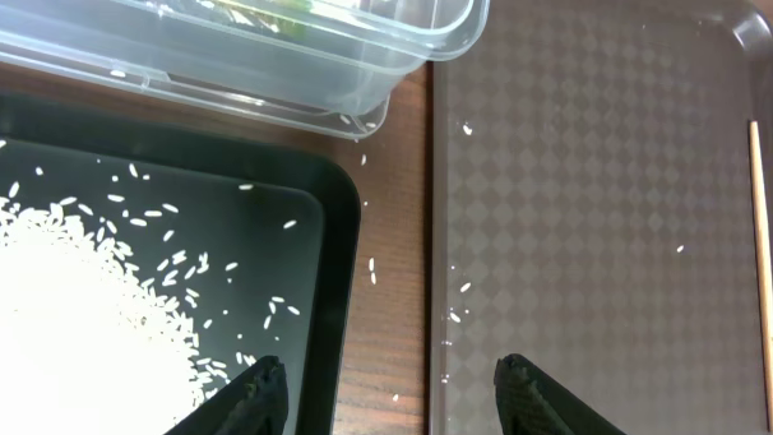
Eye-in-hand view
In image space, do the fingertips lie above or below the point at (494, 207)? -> below
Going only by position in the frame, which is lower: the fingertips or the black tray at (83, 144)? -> the fingertips
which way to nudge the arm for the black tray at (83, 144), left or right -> left
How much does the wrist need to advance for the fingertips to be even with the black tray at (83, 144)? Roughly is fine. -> 0.12 metres
